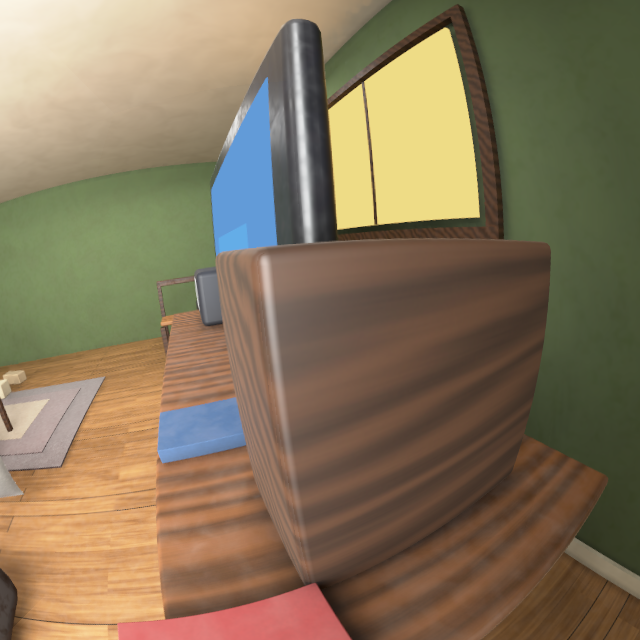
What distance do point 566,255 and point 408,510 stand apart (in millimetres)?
984

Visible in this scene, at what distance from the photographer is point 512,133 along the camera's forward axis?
0.825 meters

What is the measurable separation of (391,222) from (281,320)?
1532 mm

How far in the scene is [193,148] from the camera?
343.9 cm

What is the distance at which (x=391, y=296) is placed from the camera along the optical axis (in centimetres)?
19.1

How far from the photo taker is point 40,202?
3.099m

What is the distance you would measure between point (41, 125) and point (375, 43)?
9.459ft

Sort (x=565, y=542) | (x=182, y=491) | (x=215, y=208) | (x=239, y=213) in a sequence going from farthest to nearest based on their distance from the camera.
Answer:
(x=215, y=208), (x=239, y=213), (x=182, y=491), (x=565, y=542)

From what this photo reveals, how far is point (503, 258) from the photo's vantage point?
0.240 m

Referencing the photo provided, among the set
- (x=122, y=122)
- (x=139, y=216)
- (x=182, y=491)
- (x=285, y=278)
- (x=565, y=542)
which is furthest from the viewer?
(x=139, y=216)

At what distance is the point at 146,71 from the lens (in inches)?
57.70

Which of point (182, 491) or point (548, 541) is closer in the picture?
point (548, 541)

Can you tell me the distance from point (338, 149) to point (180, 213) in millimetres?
3303

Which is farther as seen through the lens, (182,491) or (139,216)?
(139,216)

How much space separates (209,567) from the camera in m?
0.269

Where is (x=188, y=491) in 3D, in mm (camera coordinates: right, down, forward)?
(-209, 273, 401)

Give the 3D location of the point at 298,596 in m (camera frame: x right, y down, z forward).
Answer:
(-0.021, 0.272, 0.213)

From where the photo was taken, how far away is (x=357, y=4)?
42.97 inches

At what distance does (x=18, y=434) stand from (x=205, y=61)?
3.367 metres

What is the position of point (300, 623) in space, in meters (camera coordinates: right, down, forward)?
(-0.018, 0.280, 0.182)

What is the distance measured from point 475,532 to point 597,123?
112.7cm

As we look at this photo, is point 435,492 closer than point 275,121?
Yes

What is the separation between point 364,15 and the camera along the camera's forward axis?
1199mm
